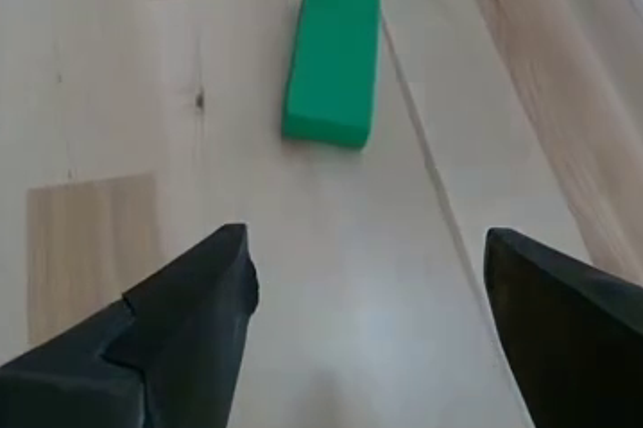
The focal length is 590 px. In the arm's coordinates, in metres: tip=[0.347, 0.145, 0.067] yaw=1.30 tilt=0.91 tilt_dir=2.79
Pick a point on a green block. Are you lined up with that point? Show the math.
Green block: at (328, 111)
Spot straight below the gripper: (325, 342)
Error right in the image ≈ -0.001 m
Error up in the image ≈ 0.071 m
Image right, in the arm's axes = (cos(yaw), sin(yaw)) = (cos(1.30), sin(1.30)) = (0.267, 0.964)
Image up, in the arm's axes = (-sin(yaw), cos(yaw)) = (-0.964, 0.267)
Move = error right × image right + error up × image up = -0.001 × (0.267, 0.964) + 0.071 × (-0.964, 0.267) = (-0.069, 0.018) m
Target = tip + move = (0.347, 0.145) + (-0.069, 0.018) = (0.278, 0.163) m
Length of the move = √((-0.069)² + 0.018²) = 0.071 m
Lined up (within 0.02 m)? 0.071 ≥ 0.02, so no
